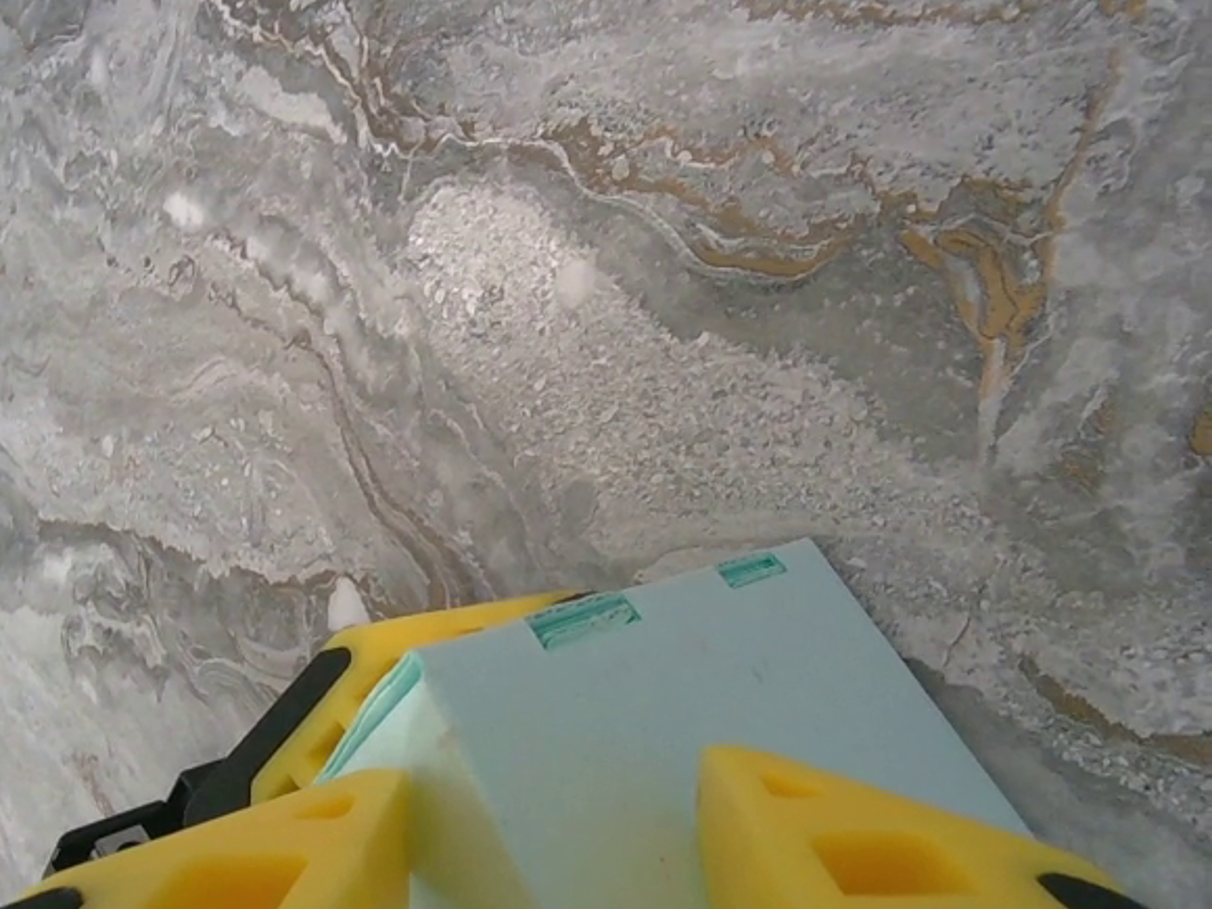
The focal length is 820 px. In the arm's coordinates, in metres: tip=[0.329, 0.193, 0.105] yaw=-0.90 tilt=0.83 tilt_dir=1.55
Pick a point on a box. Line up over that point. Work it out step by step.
Box: pixel (690, 696)
Spot straight below the gripper: (555, 794)
Error right in the picture ≈ 0.007 m
Error up in the picture ≈ 0.009 m
Picture right, in the arm's axes = (cos(yaw), sin(yaw)) = (cos(-0.90), sin(-0.90)) = (0.622, -0.783)
Picture up, in the arm's axes = (-sin(yaw), cos(yaw)) = (0.783, 0.622)
Move = error right × picture right + error up × picture up = 0.007 × (0.622, -0.783) + 0.009 × (0.783, 0.622) = (0.011, 0.000) m
Goal = tip + move = (0.329, 0.193) + (0.011, 0.000) = (0.340, 0.193) m
Length of the move = √(0.011² + 0.000²) = 0.011 m
Lined up before moving (within 0.02 m)? 0.011 < 0.02, so yes
